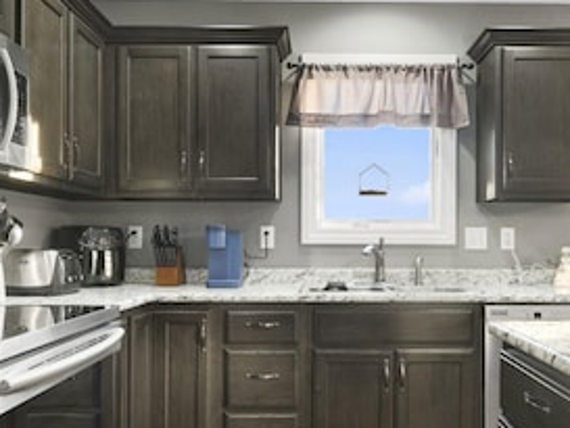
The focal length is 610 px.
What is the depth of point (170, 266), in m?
3.219
